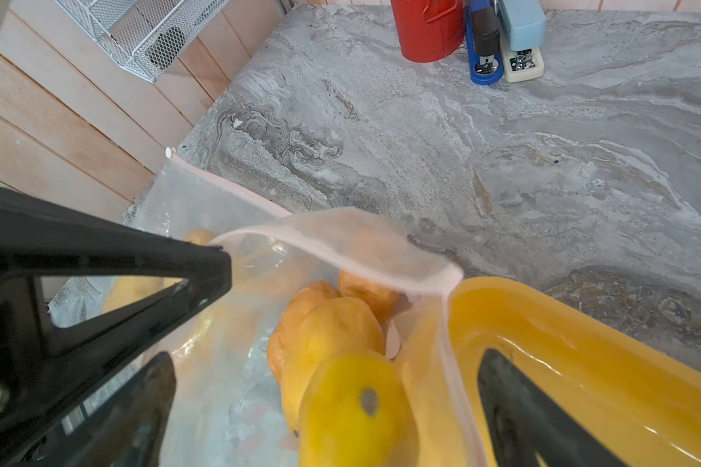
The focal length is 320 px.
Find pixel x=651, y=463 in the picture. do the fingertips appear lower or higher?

higher

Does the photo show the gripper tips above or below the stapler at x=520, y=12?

below

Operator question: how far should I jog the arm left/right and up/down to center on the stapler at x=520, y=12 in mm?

214 millimetres to the right, 87 millimetres up

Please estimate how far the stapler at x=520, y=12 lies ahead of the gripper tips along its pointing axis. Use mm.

349 millimetres

